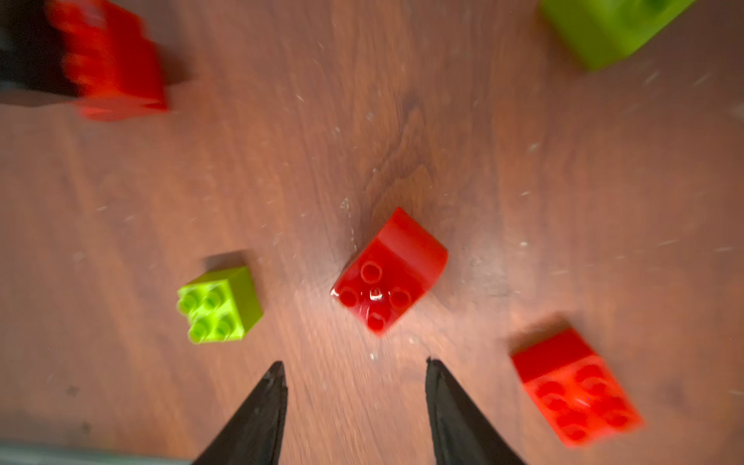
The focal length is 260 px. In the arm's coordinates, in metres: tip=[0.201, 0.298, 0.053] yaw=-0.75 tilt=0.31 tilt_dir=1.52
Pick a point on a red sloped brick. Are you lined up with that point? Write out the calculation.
Red sloped brick: at (388, 273)
Going straight down, the gripper lands at: (371, 335)
Gap right in the picture ≈ 0.006 m
Gap up in the picture ≈ 0.027 m
Picture right, in the arm's axes = (cos(yaw), sin(yaw)) = (cos(-0.75), sin(-0.75)) = (0.732, -0.682)
Picture up, in the arm's axes = (-sin(yaw), cos(yaw)) = (0.682, 0.732)
Move = gap right * picture right + gap up * picture up = 0.006 * (0.732, -0.682) + 0.027 * (0.682, 0.732) = (0.023, 0.016) m
Goal = tip + move = (0.201, 0.298) + (0.023, 0.016) = (0.224, 0.314) m
Distance to move = sqrt(0.023^2 + 0.016^2) = 0.028 m
Lined up (within 0.02 m)? 0.028 >= 0.02, so no
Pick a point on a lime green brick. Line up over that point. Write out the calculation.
Lime green brick: at (219, 303)
Going straight down, the gripper lands at: (371, 335)
Gap right in the picture ≈ -0.081 m
Gap up in the picture ≈ 0.004 m
Picture right, in the arm's axes = (cos(yaw), sin(yaw)) = (cos(-0.75), sin(-0.75)) = (0.732, -0.682)
Picture up, in the arm's axes = (-sin(yaw), cos(yaw)) = (0.682, 0.732)
Move = gap right * picture right + gap up * picture up = -0.081 * (0.732, -0.682) + 0.004 * (0.682, 0.732) = (-0.057, 0.058) m
Goal = tip + move = (0.201, 0.298) + (-0.057, 0.058) = (0.144, 0.356) m
Distance to move = sqrt((-0.057)^2 + 0.058^2) = 0.081 m
Lined up before moving (within 0.02 m)? 0.081 >= 0.02, so no
